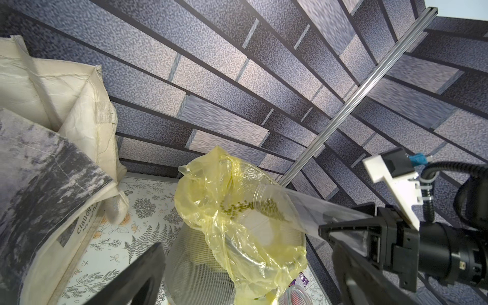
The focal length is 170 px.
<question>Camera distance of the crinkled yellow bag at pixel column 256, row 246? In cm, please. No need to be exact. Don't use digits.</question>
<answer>Twenty-five centimetres</answer>
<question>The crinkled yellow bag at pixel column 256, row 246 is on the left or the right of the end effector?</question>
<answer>Right</answer>
